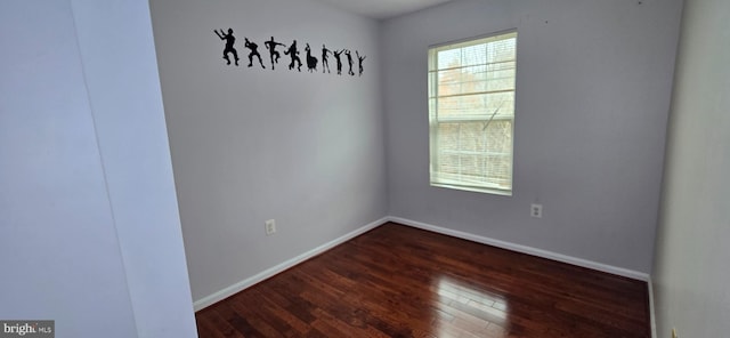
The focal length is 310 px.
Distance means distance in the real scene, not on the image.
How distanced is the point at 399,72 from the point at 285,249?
2.08 metres

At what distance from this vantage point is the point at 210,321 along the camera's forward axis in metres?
1.97

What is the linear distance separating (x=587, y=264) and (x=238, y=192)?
9.05ft

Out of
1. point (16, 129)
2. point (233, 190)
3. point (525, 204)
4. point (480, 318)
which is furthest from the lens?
point (525, 204)

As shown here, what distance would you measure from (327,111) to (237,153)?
3.12 ft

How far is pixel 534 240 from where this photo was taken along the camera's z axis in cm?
266

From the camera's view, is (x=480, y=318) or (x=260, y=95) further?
(x=260, y=95)

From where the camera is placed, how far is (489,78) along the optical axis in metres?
2.67

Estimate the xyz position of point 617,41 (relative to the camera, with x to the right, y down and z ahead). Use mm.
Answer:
(1716, -864, 2072)

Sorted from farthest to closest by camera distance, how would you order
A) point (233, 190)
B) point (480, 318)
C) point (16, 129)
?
point (233, 190) > point (480, 318) > point (16, 129)

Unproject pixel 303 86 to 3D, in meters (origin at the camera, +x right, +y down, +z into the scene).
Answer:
(-0.52, -0.71, 2.61)

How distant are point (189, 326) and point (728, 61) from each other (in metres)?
1.59

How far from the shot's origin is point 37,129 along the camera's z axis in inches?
24.2

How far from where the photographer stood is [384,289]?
2.24 meters

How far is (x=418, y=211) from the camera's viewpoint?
3391 millimetres

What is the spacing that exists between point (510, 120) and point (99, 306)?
109 inches

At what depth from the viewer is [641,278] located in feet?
7.22

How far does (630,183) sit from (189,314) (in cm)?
273

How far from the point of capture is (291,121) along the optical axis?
254 cm

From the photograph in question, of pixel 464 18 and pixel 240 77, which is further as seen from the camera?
pixel 464 18

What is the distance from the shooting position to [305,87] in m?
2.62

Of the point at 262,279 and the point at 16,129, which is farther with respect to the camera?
the point at 262,279

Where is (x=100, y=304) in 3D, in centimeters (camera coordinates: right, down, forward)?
(-62, 32, 71)
